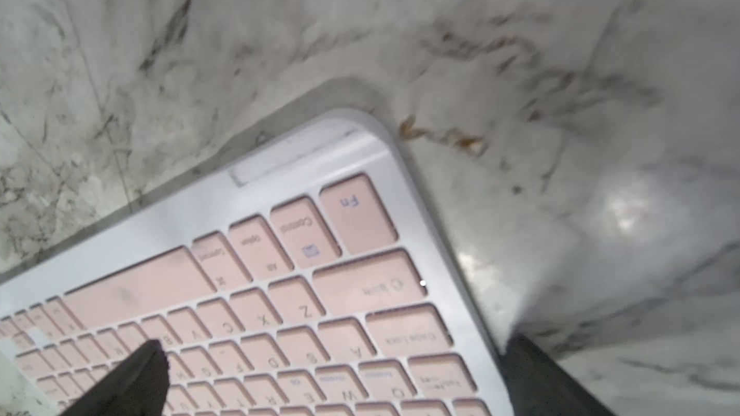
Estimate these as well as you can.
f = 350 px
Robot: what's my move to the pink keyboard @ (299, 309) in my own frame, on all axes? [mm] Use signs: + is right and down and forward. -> [-13, -4, 15]
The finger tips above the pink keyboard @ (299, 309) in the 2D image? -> no
